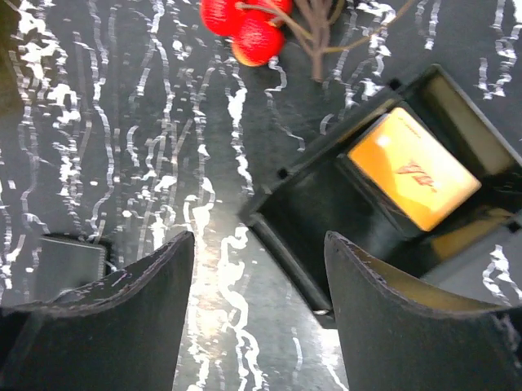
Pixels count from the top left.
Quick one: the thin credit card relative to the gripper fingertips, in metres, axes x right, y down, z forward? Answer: (0.107, -0.053, 0.098)
